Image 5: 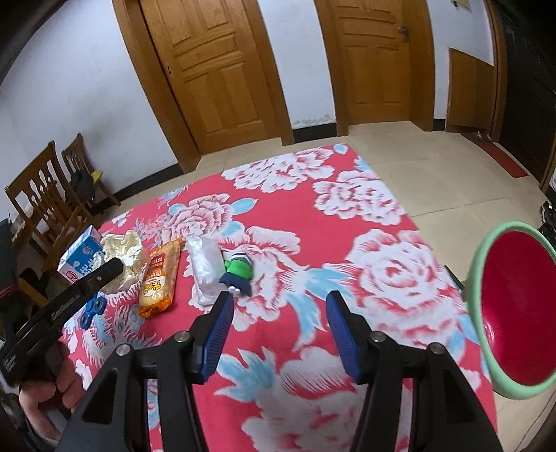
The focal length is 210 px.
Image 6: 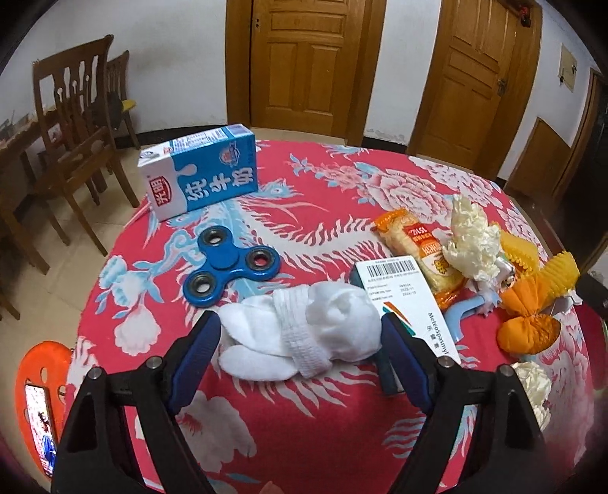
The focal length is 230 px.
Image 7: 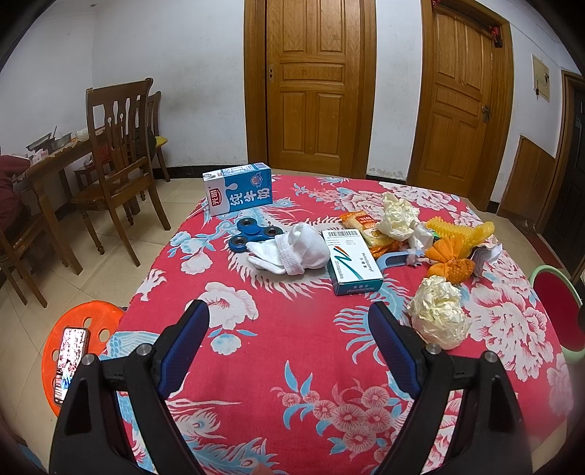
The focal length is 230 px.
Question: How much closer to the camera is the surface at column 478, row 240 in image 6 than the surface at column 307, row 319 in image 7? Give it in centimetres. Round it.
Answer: 8 cm

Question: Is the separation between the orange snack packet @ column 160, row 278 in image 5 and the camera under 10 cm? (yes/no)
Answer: No

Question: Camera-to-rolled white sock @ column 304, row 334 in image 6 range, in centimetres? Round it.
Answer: 10 cm

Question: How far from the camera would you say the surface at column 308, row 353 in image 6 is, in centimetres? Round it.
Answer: 11 cm

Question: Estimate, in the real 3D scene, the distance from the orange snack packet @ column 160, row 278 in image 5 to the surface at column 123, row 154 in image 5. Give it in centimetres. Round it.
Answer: 197 cm

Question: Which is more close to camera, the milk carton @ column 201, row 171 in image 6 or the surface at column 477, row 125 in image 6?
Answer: The milk carton @ column 201, row 171 in image 6

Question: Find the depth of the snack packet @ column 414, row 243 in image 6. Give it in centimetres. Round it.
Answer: 17 cm

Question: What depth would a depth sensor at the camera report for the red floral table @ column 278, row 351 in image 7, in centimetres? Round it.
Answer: 17 cm

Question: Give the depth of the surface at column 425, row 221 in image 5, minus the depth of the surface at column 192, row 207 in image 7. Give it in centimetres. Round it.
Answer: -70 cm

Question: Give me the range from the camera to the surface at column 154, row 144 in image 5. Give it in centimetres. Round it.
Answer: 145 cm

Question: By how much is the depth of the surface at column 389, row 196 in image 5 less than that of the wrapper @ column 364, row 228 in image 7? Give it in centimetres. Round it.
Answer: 5 cm

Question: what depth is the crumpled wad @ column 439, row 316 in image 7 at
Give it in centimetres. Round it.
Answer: 15 cm

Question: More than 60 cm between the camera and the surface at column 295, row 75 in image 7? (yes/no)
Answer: Yes

